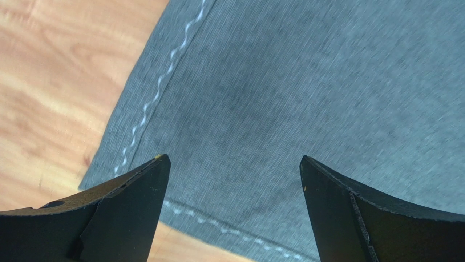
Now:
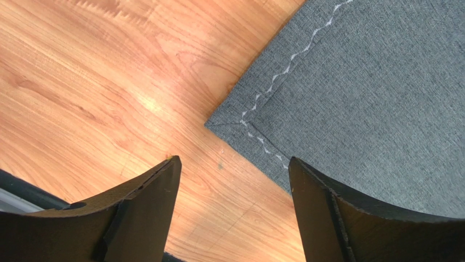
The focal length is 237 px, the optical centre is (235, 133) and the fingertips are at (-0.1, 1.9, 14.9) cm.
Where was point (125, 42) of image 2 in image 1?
[11, 42]
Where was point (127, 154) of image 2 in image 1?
[41, 162]
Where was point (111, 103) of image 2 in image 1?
[12, 110]
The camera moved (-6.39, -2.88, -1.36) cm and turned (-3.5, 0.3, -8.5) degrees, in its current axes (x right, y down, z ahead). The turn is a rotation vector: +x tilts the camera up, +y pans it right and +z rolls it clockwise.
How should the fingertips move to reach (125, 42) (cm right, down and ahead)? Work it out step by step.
In image 1: (11, 42)
Lens distortion: small
Without the rotation = (11, 42) rotated by (3.5, -0.3, 8.5) degrees = (19, -9)
Disparity in x = 19 - 125 = -106 px
Pixels from centre = 19 - 235 = -216 px
Depth = (focal length × move right - pixels from centre × move ahead) / disparity = (237 × (-6.39) - (-216) × (-1.36)) / (-106) = (-1514.43 - 293.76) / (-106) = -1808.19 / (-106) = 17.1 cm
Right of the camera = (x - centre x) × depth / focal length = (125 - 235) × 17.1 / 237 = -7.9 cm
Down from the camera = (y - centre y) × depth / focal length = (42 - 133) × 17.1 / 237 = -6.6 cm
Offset = (right, down, depth) - fingertips = (-7.9, -6.6, 17.1) - (-0.1, 1.9, 14.9) = (-7.8, -8.5, 2.2) cm
If I closed now, would that point be between the fingertips? no
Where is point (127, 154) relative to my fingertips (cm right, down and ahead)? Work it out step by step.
In image 1: (41, 162)
Lens distortion: small
Without the rotation = (41, 162) rotated by (3.5, -0.3, 8.5) degrees = (38, 118)
Disparity in x = 38 - 127 = -89 px
Pixels from centre = 38 - 235 = -197 px
Depth = (focal length × move right - pixels from centre × move ahead) / disparity = (237 × (-6.39) - (-197) × (-1.36)) / (-89) = (-1514.43 - 267.92) / (-89) = -1782.35 / (-89) = 20.0 cm
Right of the camera = (x - centre x) × depth / focal length = (127 - 235) × 20.0 / 237 = -9.1 cm
Down from the camera = (y - centre y) × depth / focal length = (154 - 133) × 20.0 / 237 = 1.8 cm
Offset = (right, down, depth) - fingertips = (-9.1, 1.8, 20.0) - (-0.1, 1.9, 14.9) = (-9.0, -0.1, 5.1) cm
If I closed now, would that point be between the fingertips? no
